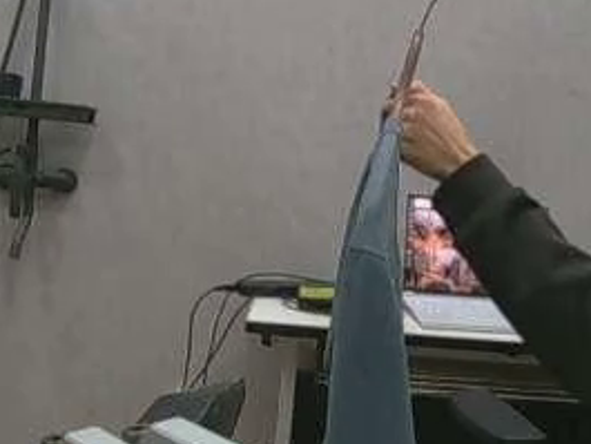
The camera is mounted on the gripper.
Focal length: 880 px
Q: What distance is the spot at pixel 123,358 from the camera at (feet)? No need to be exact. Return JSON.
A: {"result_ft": 7}
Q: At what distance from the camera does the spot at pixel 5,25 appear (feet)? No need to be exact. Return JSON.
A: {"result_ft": 7}
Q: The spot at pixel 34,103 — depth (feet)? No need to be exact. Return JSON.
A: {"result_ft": 7}
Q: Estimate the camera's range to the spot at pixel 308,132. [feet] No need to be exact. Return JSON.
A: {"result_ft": 7}
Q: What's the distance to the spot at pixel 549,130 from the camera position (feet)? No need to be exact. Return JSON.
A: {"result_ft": 7}
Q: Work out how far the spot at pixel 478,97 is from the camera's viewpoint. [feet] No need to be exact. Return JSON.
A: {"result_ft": 7}
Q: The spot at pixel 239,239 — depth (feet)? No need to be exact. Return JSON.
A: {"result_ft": 7}
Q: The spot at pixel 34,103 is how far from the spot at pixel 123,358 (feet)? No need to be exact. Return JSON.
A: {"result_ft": 2}
